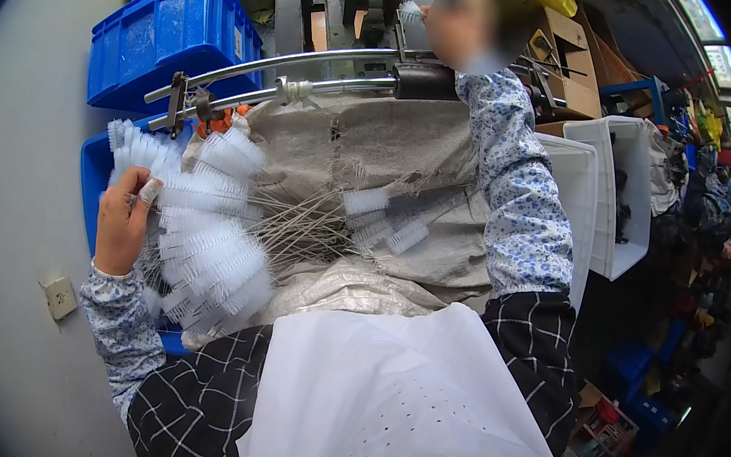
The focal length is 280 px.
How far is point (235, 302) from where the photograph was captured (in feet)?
0.870

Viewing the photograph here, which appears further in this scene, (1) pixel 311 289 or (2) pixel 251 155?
(1) pixel 311 289

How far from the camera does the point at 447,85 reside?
0.306m

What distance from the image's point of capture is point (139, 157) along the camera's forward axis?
42.8 cm

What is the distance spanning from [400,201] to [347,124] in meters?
0.180

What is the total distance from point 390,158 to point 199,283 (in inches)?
13.44

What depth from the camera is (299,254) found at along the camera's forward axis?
17.96 inches

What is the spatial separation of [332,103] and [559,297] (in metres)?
0.394

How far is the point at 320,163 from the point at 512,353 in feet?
1.222

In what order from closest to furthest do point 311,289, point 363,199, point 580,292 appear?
point 311,289 < point 363,199 < point 580,292

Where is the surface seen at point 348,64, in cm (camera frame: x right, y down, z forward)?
(-2.5, -26.9, 39.1)

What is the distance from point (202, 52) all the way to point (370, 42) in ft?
1.161

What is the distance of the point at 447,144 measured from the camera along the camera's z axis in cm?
44.2

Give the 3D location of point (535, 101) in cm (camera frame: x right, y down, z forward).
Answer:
(26.0, -19.6, 32.8)

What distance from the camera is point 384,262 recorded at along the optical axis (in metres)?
0.445

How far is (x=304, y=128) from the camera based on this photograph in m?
0.404

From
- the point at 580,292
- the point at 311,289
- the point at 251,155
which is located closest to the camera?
the point at 251,155

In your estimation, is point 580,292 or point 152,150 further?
point 580,292

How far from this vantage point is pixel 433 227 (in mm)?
495

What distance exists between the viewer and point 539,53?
34.9 centimetres

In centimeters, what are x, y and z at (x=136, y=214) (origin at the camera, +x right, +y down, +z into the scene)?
(-22.0, -1.6, 19.7)

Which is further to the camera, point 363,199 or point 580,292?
point 580,292

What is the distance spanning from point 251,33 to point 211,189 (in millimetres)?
765
